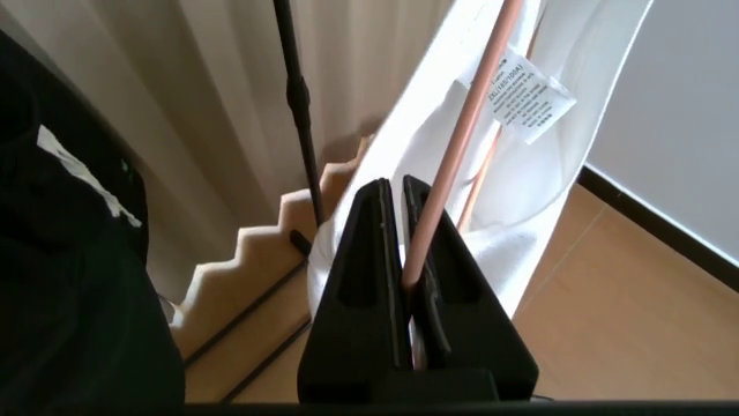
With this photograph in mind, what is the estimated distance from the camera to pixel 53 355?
334 millimetres

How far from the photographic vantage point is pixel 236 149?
37.66 inches

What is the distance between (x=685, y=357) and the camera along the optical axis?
112.2cm

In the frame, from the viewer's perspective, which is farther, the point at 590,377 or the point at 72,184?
the point at 590,377

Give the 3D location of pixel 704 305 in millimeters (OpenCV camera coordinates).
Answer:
(1096, 315, 1197)

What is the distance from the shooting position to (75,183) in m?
0.399

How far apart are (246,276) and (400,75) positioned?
0.860m

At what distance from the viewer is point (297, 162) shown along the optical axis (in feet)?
3.959

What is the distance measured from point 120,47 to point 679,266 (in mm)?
1677

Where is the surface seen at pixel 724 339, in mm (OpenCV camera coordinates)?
(1101, 402, 1139)

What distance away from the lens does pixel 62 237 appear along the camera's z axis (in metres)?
0.379

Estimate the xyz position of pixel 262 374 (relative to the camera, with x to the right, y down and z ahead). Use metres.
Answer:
(-0.301, 0.493, 1.105)

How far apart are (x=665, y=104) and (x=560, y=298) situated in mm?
654

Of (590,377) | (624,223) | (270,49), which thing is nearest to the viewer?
(270,49)

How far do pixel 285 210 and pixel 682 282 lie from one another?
137.6cm

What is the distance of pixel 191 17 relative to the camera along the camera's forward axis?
2.090ft

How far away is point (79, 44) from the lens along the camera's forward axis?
1.795 ft

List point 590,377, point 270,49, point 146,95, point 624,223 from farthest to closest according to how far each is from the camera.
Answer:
1. point 624,223
2. point 590,377
3. point 270,49
4. point 146,95

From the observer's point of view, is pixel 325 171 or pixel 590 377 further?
pixel 325 171

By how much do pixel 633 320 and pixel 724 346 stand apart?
0.808 ft

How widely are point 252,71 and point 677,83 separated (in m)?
1.118

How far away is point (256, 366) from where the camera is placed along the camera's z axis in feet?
3.664
